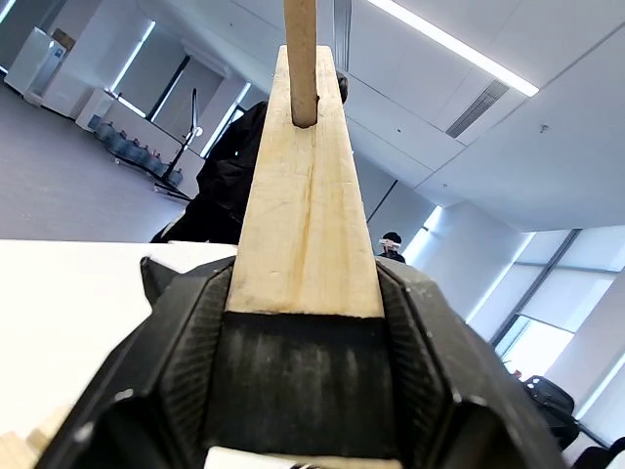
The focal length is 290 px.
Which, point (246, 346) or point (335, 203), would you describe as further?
point (335, 203)

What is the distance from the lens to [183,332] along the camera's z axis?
61mm

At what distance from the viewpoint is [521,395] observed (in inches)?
2.01

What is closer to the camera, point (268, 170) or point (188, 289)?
point (188, 289)

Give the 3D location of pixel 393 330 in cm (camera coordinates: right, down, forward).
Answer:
(2.0, 2.0, 7.1)

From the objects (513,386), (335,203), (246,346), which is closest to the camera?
(513,386)

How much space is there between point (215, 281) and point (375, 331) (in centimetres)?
4.2

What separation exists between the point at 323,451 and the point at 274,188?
0.080 m

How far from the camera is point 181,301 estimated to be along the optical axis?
6.7 cm

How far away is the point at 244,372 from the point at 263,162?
0.078 meters

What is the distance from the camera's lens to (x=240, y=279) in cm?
8.3

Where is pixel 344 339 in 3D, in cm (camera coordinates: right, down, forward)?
(0.8, 2.2, 7.3)

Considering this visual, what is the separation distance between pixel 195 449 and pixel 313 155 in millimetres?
99

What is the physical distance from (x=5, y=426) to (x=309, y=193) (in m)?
0.348

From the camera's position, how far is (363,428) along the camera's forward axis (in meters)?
0.066

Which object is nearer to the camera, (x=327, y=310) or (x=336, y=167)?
(x=327, y=310)

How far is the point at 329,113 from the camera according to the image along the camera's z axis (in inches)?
5.18

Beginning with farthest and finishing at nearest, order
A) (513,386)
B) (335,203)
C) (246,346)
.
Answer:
(335,203) > (246,346) > (513,386)

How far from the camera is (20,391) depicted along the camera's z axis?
0.929 feet

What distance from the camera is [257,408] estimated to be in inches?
2.70

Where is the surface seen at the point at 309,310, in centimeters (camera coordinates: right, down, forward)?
(-0.1, 1.6, 7.7)

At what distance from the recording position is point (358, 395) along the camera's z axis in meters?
0.068

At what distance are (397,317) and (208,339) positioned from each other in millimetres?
45
